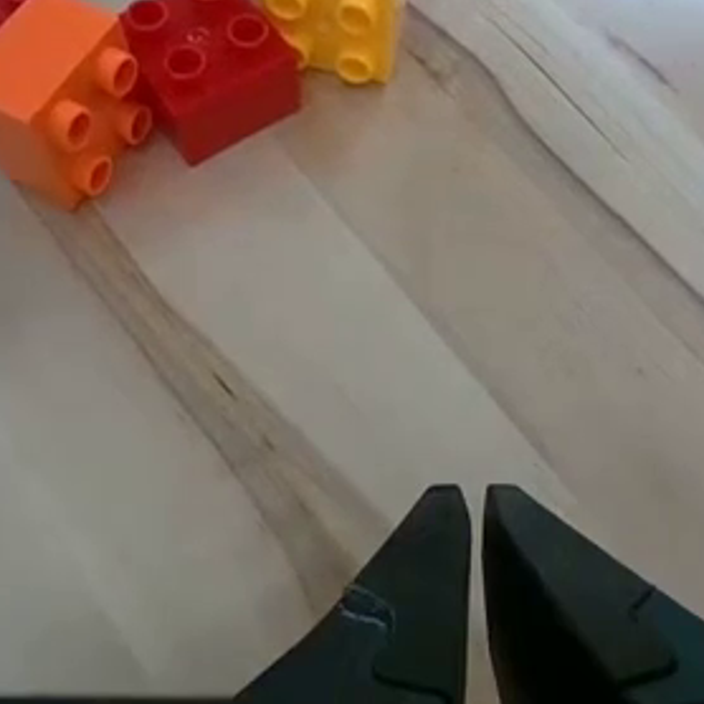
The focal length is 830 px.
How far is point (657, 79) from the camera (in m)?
0.21
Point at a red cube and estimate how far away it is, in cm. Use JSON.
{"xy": [221, 84], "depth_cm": 18.1}
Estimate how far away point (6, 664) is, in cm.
15.3
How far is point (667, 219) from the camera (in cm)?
20.0
